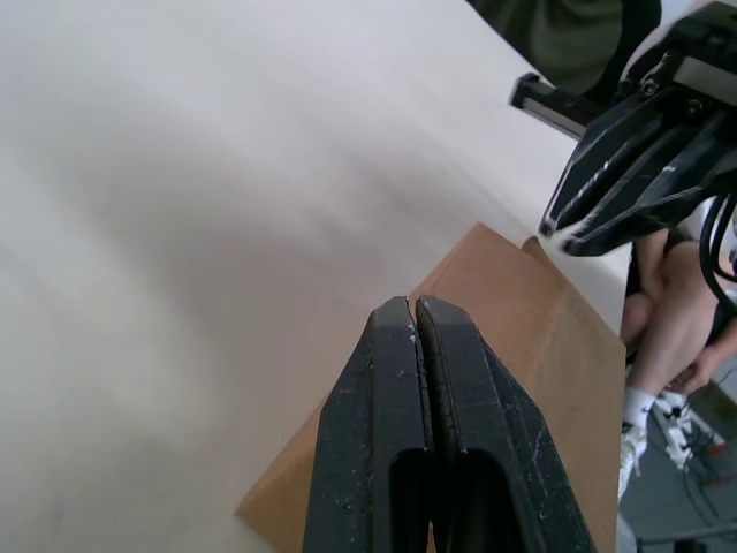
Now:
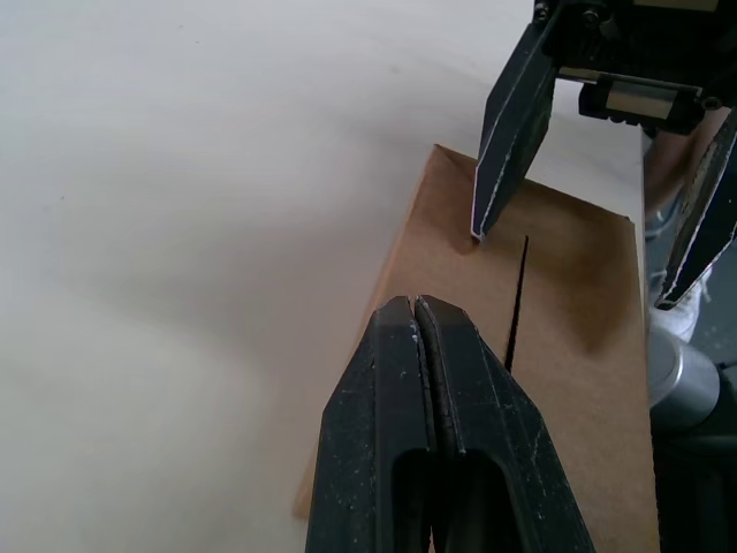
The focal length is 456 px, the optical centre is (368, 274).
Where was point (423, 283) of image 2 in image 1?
hidden
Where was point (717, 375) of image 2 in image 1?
[636, 547]
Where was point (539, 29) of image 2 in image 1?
moved
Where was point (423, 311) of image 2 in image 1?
on the gripper
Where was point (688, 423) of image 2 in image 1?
out of view
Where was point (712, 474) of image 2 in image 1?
out of view
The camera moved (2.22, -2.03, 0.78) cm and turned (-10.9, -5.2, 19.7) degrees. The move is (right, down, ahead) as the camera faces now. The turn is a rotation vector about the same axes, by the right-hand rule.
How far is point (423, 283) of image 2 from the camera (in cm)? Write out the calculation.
Same point in image 1: hidden, so can't triangulate
Depth ≈ 11.3 cm
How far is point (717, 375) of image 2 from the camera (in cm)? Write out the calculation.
Same point in image 1: (636, 547)
Lens distortion: small
Without the rotation = (636, 547) rotated by (10.9, 5.2, -19.7) degrees = (735, 347)
Disparity in y = 347 - 375 = -28 px
Pixels from centre = 347 - 274 = 73 px
Depth = (focal length * move down - pixels from centre * move ahead) / disparity = (456 * (-2.03) - 73 * 0.78) / (-28) = (-925.68 - 56.94) / (-28) = -982.62 / (-28) = 35.1 cm
